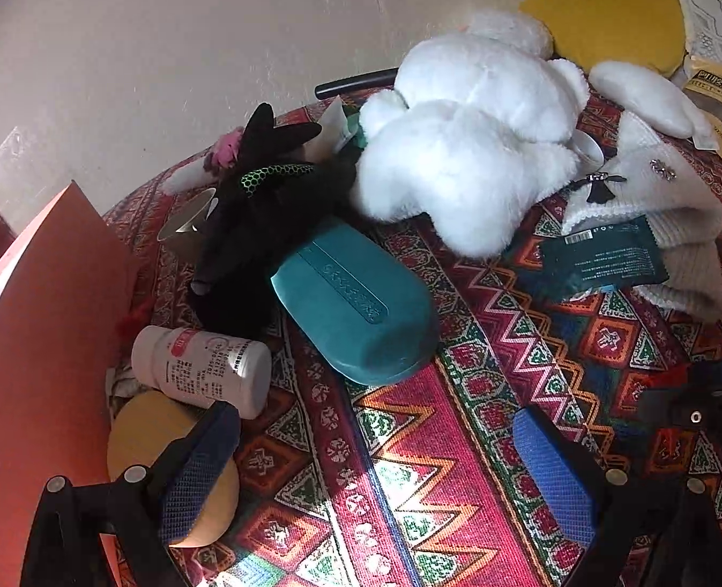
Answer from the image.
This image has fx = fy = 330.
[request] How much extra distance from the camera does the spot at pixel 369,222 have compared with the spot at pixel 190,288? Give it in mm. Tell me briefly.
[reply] by 55 millimeters
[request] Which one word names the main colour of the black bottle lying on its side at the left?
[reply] White
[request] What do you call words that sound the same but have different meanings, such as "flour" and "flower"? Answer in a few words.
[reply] They are homophones
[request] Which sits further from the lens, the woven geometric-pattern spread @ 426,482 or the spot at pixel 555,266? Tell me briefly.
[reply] the spot at pixel 555,266
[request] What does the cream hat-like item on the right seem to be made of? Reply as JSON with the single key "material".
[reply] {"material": "knitted yarn"}
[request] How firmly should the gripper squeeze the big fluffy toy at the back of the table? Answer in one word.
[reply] Gently
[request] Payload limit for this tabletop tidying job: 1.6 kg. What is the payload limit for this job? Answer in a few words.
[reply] 1.6 kg
